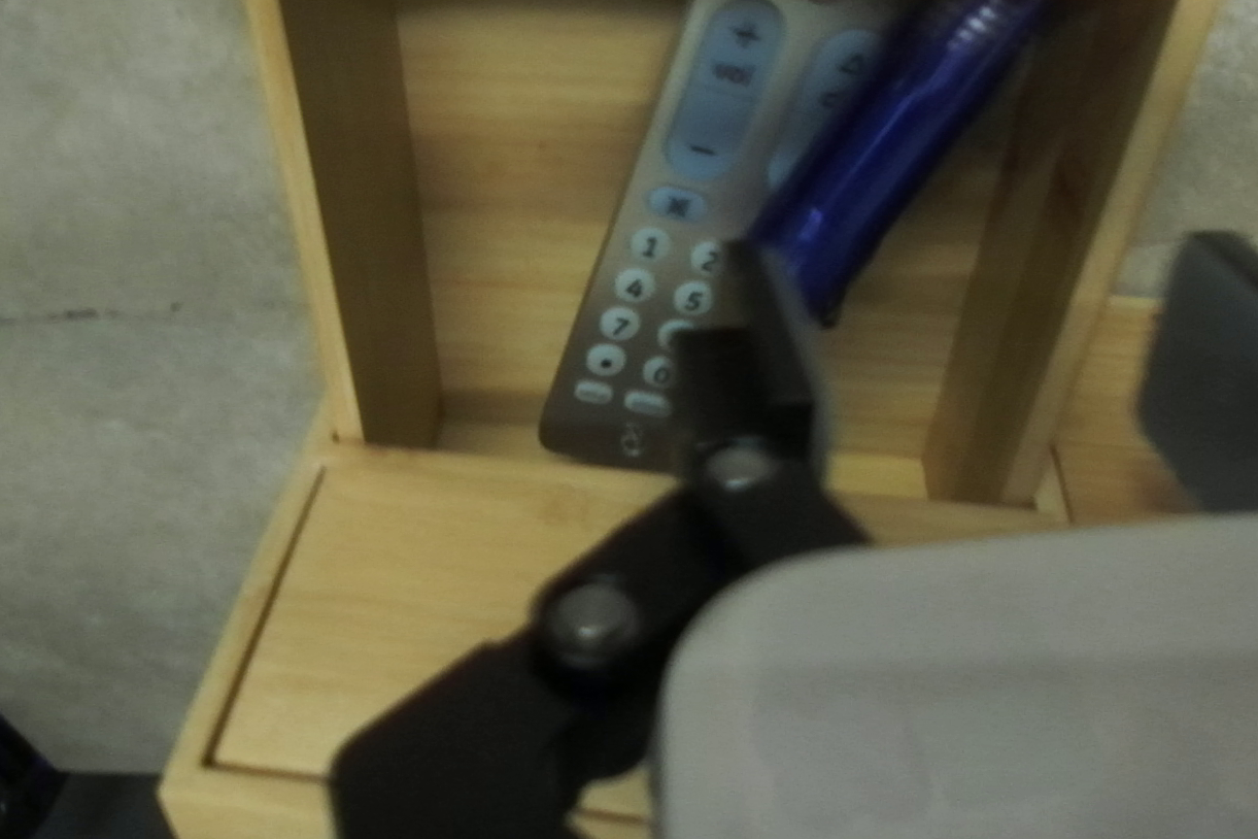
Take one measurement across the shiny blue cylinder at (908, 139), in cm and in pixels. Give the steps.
Real size ≈ 1.9 cm
Endpoints: (855, 103), (939, 161)
Apparent size = √((939 - 855)² + (161 - 103)²) = 102 px
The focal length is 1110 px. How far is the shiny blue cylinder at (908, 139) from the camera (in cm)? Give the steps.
Distance from the camera = focal length · real size / apparent size = 1110 · 1.9 / 102 = 20.7 cm
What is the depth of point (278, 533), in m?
0.236
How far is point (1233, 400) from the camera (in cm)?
14.0
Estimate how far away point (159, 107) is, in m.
0.302
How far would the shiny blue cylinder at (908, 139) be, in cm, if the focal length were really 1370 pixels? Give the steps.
Distance from the camera = focal length · real size / apparent size = 1370 · 1.9 / 102 = 25.5 cm
